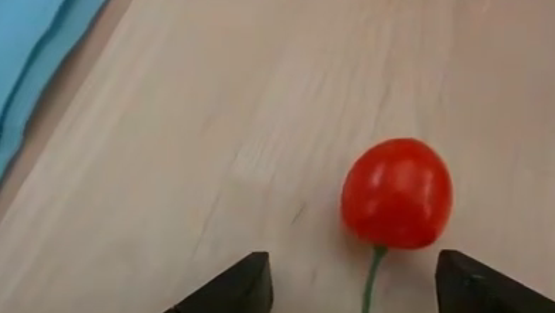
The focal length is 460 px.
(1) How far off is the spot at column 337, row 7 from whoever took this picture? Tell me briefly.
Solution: Around 0.133 m.
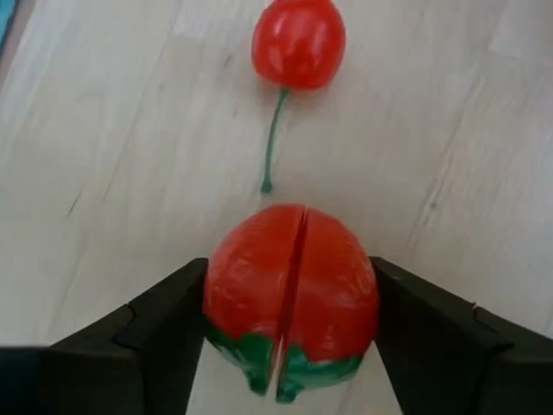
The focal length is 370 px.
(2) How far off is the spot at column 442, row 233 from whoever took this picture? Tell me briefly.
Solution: Around 0.117 m.
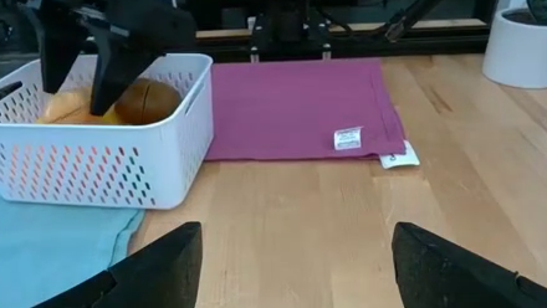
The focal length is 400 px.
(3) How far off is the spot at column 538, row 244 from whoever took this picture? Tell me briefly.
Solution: Around 0.285 m.
